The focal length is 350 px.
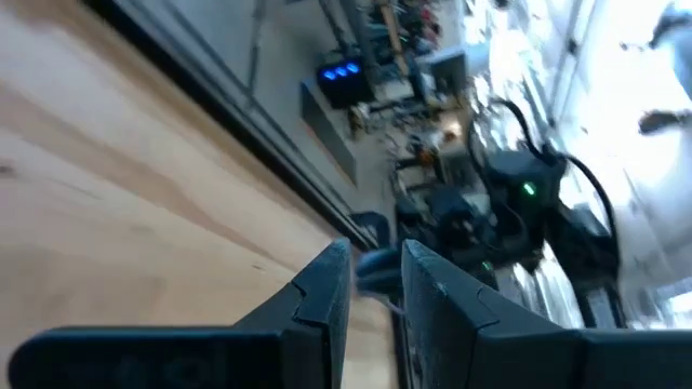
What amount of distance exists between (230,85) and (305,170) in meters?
0.149

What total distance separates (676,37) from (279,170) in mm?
3028

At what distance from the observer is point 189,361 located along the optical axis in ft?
0.118

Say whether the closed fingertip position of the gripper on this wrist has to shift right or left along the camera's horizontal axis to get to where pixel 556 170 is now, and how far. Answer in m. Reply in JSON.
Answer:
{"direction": "right", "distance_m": 0.195}

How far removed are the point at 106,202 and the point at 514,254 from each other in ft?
1.177

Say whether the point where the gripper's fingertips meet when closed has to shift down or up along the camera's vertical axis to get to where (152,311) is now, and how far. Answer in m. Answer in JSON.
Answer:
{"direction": "down", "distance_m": 0.048}

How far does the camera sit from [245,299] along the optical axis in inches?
11.46

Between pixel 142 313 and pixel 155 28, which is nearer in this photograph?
pixel 142 313

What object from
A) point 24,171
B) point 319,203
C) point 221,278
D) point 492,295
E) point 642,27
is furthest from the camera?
point 642,27

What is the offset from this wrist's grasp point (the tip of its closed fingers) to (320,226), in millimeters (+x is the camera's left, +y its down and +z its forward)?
(48, 20, 374)

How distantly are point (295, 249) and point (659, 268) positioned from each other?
4.112m

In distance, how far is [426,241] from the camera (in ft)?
1.274

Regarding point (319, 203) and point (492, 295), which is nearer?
point (492, 295)

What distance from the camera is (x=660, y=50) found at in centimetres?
234.4

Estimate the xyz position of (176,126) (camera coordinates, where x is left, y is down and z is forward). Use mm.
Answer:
(125, -52, 254)

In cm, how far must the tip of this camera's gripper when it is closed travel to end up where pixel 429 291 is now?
2.8

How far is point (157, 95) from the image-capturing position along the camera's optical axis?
0.793 feet

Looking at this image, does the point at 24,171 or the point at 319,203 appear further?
the point at 319,203

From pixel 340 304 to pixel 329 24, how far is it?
136.29 inches

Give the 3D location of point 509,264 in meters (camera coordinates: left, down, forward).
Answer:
(-0.172, 0.070, 0.371)

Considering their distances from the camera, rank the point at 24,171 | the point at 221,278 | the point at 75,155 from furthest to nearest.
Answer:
1. the point at 221,278
2. the point at 75,155
3. the point at 24,171

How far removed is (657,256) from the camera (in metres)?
3.170

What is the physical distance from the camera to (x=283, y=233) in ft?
1.232

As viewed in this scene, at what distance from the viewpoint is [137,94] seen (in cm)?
22.6

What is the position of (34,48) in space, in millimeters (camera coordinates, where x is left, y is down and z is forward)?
(155, -74, 171)

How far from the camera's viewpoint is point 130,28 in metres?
0.226

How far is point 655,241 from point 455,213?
3868 mm
